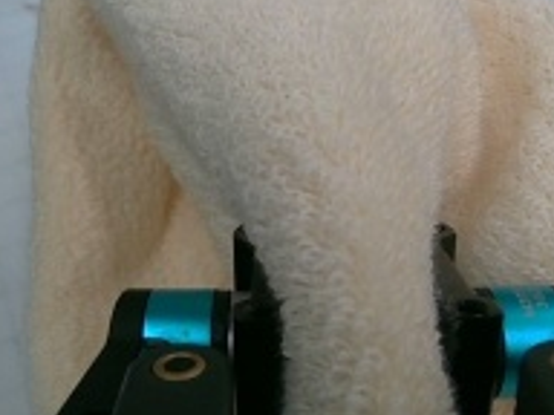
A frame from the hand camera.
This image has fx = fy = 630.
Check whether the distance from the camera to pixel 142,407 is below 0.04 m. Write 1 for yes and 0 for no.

0

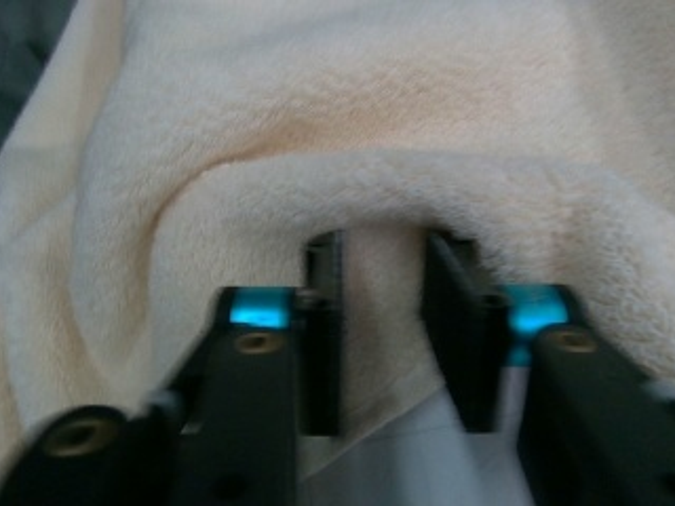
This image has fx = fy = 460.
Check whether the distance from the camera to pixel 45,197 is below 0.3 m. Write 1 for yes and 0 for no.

1

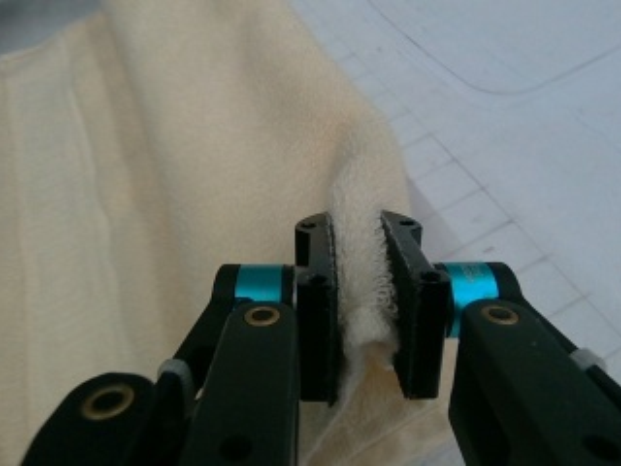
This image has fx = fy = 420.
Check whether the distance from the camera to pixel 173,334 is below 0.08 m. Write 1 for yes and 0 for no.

0

